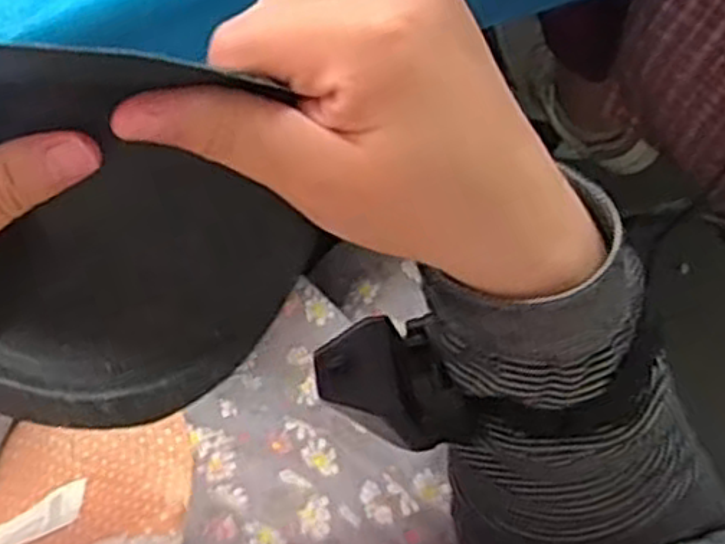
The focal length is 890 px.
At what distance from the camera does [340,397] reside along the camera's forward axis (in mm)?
314

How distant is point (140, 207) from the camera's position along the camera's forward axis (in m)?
0.265

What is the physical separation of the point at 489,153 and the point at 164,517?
216 mm

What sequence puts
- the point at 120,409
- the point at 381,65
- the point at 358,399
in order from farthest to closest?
the point at 358,399
the point at 120,409
the point at 381,65

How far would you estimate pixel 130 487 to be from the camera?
409mm

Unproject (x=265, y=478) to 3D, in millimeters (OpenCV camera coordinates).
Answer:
(-47, 93, 427)

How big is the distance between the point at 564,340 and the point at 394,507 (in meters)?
0.188

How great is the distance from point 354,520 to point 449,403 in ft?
0.402

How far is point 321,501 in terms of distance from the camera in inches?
16.56

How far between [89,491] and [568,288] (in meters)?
0.255

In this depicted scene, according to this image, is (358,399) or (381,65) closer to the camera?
(381,65)

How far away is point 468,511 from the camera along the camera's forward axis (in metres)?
0.402

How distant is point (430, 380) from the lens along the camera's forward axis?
31.9 centimetres

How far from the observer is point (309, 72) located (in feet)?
0.728

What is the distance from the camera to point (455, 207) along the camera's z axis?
24.9 centimetres

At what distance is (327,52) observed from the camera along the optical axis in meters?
0.217

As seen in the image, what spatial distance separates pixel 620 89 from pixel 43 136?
0.647m

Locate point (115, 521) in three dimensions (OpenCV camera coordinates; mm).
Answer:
(-106, 105, 385)

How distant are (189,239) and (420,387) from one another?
4.01 inches

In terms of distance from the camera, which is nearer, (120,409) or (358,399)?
(120,409)

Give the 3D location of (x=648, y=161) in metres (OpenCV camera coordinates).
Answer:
(0.302, -0.124, 1.009)

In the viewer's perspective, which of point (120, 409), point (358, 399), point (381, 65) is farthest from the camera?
point (358, 399)
